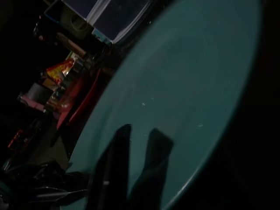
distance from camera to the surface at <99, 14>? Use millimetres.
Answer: Approx. 506 mm.
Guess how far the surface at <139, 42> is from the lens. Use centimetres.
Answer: Approx. 22 cm.
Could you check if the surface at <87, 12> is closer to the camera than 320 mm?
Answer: No.
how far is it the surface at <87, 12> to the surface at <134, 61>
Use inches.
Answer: Approx. 16 in.
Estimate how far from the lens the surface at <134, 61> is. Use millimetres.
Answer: Approx. 231 mm.
